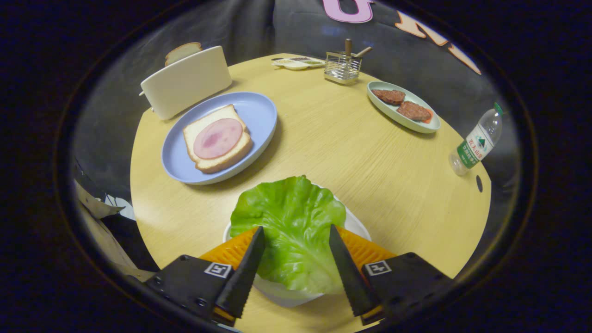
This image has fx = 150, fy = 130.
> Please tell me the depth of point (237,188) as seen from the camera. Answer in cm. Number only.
19.2
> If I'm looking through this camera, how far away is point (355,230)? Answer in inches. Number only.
5.6
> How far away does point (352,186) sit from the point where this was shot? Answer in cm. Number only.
19.7
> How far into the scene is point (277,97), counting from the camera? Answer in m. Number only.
0.300
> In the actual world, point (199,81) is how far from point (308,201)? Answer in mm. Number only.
387
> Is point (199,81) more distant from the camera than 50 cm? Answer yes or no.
No.
